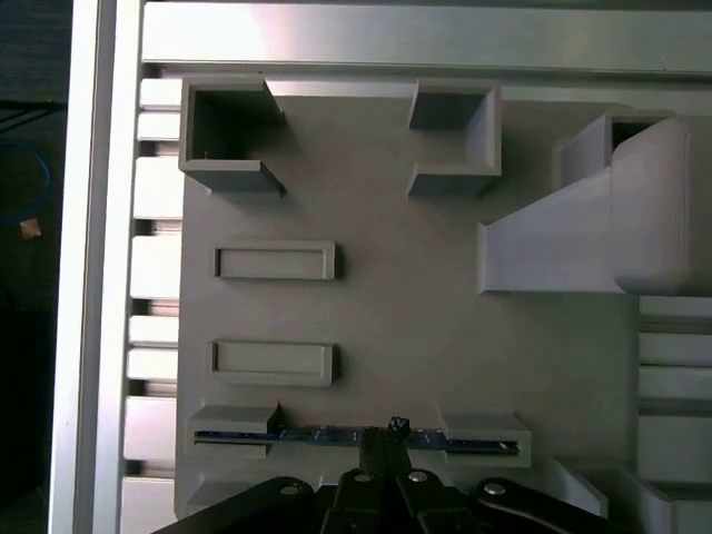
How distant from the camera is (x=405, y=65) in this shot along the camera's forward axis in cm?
21.6

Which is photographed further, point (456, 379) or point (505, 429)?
point (456, 379)

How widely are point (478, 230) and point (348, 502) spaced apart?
14.1 centimetres

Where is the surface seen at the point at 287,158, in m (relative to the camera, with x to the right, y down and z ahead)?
(-0.032, -0.055, 0.211)

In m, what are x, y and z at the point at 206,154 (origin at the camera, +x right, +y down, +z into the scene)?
(-0.062, -0.050, 0.184)

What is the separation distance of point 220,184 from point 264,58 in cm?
7.4

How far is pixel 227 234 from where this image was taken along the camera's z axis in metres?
0.210

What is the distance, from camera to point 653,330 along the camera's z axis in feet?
0.696

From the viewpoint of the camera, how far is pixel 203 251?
0.210 metres

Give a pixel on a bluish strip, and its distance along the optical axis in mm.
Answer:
(317, 434), 192 mm

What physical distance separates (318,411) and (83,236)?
0.477 ft

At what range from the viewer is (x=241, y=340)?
0.205 m

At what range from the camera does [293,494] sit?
0.108 meters

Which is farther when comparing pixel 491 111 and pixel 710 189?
pixel 491 111

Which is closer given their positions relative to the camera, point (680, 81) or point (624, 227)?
point (624, 227)

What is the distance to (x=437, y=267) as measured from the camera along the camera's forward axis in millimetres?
207

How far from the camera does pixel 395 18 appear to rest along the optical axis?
0.713 feet

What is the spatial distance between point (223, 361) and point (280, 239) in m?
0.062
